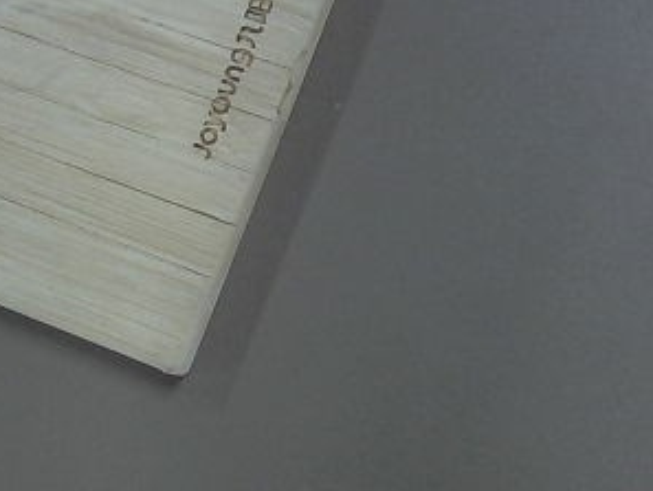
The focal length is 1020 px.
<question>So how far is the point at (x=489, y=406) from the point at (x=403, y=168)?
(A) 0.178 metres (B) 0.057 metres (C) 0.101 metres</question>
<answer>C</answer>
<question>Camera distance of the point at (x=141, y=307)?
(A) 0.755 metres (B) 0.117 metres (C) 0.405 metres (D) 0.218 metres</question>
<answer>C</answer>
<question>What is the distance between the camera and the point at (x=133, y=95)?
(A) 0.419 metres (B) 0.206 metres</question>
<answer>A</answer>
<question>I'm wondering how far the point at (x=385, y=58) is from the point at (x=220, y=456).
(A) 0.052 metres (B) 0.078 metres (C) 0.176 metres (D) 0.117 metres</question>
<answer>C</answer>
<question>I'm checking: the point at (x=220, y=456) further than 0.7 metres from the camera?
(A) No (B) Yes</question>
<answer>A</answer>
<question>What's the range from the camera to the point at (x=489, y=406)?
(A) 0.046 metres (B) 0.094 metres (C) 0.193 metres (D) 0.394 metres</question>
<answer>D</answer>
